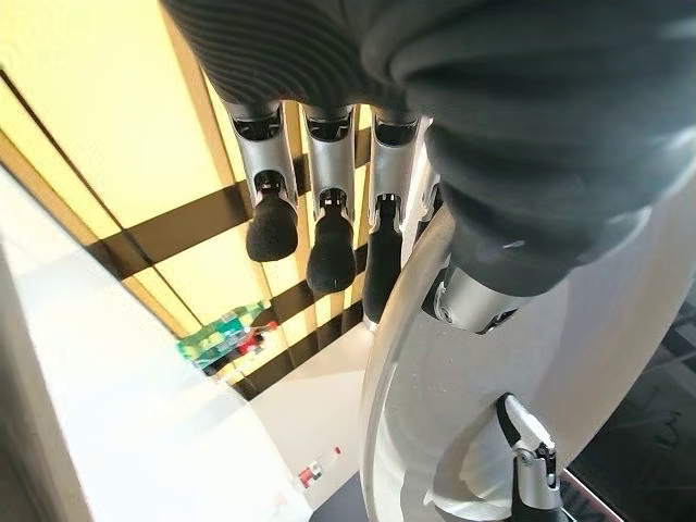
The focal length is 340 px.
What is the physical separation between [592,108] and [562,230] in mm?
22

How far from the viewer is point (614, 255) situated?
0.729 ft

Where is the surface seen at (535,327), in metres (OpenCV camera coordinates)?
(0.118, 0.030, 0.225)

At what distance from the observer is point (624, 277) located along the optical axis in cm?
23.2

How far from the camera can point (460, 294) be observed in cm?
10.1

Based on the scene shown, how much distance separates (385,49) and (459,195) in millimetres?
31

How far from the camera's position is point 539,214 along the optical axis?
63 millimetres

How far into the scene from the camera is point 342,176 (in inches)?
5.89

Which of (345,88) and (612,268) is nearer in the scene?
(345,88)

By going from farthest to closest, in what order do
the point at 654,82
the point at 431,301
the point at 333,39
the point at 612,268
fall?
the point at 612,268, the point at 431,301, the point at 333,39, the point at 654,82

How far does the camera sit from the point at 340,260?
5.79 inches

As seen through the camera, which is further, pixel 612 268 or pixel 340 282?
pixel 612 268

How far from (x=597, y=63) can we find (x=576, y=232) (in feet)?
0.094

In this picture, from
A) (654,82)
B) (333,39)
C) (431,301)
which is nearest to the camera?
(654,82)

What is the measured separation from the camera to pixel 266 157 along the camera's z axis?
0.128m

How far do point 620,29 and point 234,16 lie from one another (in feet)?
0.217

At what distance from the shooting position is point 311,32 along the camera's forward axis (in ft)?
0.222

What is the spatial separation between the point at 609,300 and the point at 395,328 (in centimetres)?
18.4

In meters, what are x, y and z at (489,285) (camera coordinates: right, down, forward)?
(0.035, 0.001, 0.088)

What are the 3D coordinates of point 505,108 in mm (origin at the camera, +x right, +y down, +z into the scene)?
(24, -27, 54)

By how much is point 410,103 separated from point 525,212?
31 mm

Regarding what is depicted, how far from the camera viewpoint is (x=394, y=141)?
5.31 inches

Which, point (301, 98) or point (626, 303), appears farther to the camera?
point (626, 303)
